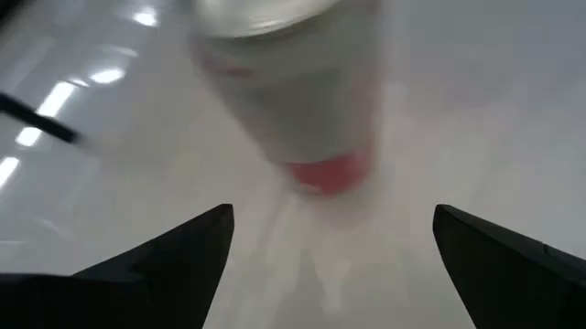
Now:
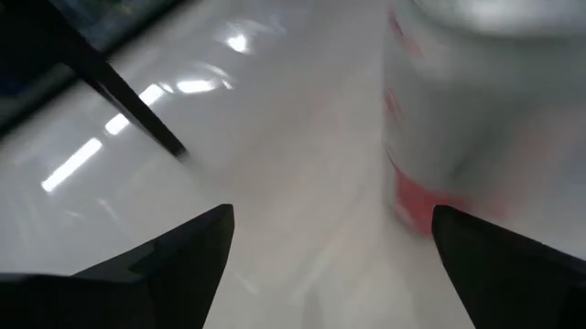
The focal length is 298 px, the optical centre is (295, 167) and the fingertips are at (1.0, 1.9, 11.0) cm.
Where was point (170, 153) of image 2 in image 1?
[66, 142]
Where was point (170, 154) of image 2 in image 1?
[66, 143]
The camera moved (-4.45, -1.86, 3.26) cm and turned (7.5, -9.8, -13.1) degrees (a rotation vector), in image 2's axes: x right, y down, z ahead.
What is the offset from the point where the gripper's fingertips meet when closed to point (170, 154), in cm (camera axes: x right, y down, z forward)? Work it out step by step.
In image 1: (66, 143)
Lens distortion: too large to triangulate
Estimated depth ≈ 24.8 cm
Right of the camera = (x - centre x) × depth / focal length = (170 - 295) × 24.8 / 298 = -10.4 cm
Down from the camera = (y - centre y) × depth / focal length = (154 - 167) × 24.8 / 298 = -1.1 cm
Offset = (right, down, depth) - fingertips = (-10.4, -1.1, 24.8) - (1.0, 1.9, 11.0) = (-11.4, -3.0, 13.8) cm
Between the fingers? no
